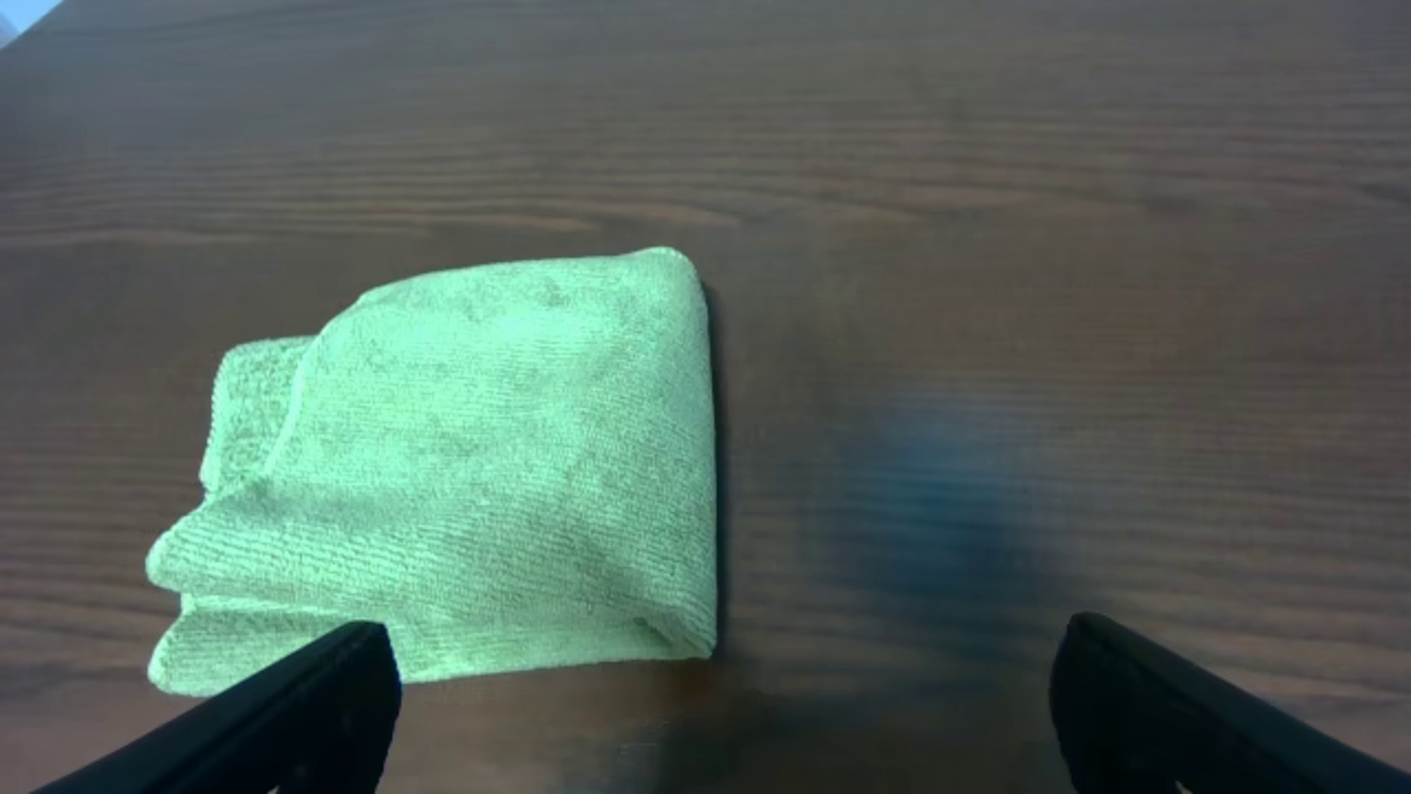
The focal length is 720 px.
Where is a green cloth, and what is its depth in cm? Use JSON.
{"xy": [457, 466], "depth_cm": 19.2}
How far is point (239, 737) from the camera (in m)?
0.066
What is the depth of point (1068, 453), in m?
0.219
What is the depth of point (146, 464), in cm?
25.4
